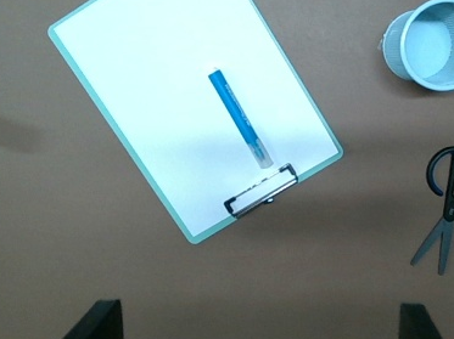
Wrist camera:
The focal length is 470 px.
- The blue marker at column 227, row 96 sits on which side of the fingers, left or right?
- Left.
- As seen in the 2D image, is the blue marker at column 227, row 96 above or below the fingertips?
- Above.
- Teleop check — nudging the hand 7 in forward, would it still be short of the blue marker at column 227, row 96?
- Yes.
